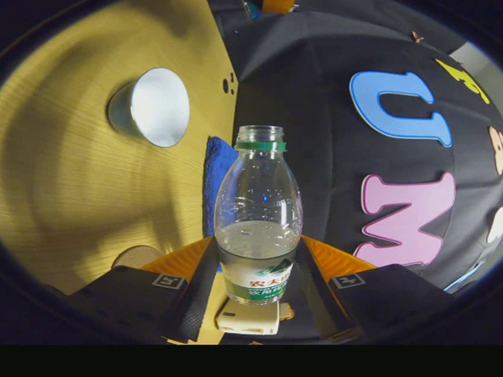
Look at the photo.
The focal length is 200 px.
(1) Is the bottle's width under 40 millimeters? Reply YES or NO.
Solution: NO.
